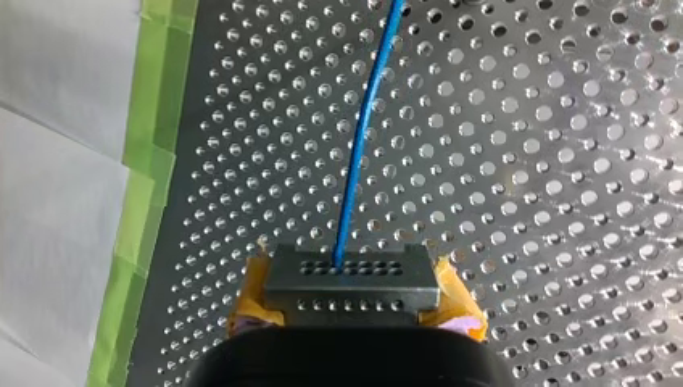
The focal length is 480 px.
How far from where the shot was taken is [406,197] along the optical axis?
1.066ft

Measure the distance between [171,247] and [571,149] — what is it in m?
0.31

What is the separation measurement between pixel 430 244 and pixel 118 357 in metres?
0.31

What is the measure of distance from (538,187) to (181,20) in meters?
0.28

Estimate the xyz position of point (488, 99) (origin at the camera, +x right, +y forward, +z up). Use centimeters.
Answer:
(8.9, 29.7, 6.6)

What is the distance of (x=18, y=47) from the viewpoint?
1.432 ft

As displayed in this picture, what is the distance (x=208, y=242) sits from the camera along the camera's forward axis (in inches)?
15.28

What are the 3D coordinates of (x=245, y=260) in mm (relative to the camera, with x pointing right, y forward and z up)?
(-77, 379, -42)

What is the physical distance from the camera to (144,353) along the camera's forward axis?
43.2 cm

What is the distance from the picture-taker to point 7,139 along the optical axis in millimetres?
454

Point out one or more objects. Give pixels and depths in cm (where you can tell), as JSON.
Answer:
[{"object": "connector", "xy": [351, 279], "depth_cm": 12.4}, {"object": "perforated counter", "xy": [550, 162], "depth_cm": 29.0}, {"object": "blue cable", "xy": [363, 136]}]

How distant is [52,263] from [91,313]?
0.07 m

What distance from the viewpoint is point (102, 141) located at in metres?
0.41

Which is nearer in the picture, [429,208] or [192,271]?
[429,208]

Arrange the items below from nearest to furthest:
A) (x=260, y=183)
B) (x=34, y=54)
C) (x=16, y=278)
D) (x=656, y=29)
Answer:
(x=656, y=29), (x=260, y=183), (x=34, y=54), (x=16, y=278)

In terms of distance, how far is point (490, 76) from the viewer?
0.29m

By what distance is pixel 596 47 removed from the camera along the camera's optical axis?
27.3 centimetres
